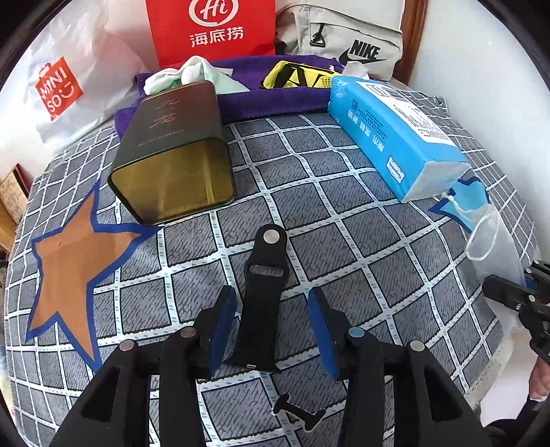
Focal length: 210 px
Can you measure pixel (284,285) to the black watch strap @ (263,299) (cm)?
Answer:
Approx. 1.5 centimetres
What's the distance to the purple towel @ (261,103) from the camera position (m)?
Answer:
Approx. 0.198 metres
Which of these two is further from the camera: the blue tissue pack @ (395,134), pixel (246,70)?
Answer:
Pixel (246,70)
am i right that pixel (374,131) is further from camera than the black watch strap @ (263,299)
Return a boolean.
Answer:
True
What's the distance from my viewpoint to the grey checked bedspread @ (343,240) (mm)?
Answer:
Approx. 141 millimetres
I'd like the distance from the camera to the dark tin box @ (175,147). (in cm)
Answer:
Approx. 10.0 centimetres
